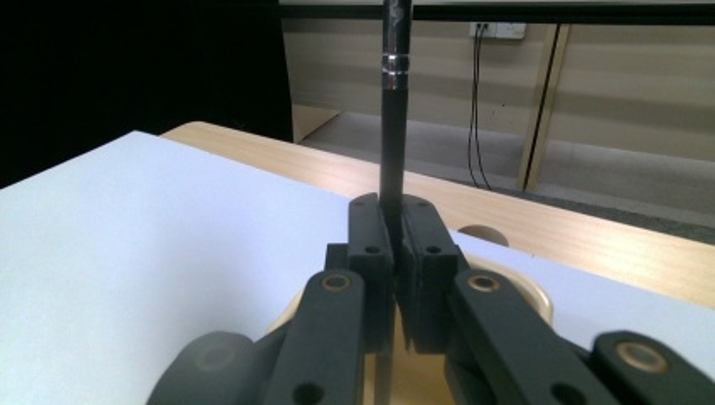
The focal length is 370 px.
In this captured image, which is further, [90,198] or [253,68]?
[253,68]

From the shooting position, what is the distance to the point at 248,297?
28.0cm

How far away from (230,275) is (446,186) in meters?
0.249

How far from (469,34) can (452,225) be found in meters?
1.099

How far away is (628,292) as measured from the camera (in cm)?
25.5

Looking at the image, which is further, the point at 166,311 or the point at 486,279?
the point at 166,311

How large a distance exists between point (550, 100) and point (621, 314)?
118.2 centimetres

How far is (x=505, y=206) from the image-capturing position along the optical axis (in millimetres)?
378

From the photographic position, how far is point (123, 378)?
9.22 inches

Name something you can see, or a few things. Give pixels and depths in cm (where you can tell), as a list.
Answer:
- thin black brush handle (392, 102): 8.7 cm
- cup (538, 297)

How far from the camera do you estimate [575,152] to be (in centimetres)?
143.5

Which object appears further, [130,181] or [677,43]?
[677,43]

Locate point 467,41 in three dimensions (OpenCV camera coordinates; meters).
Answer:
(0.382, -0.550, 1.254)

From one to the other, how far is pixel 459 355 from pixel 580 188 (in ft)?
5.271

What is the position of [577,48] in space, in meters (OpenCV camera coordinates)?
(0.683, -0.475, 1.124)

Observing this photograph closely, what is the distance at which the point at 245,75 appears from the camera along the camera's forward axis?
1.239 metres

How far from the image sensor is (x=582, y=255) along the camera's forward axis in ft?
1.032

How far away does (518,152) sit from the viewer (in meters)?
1.406
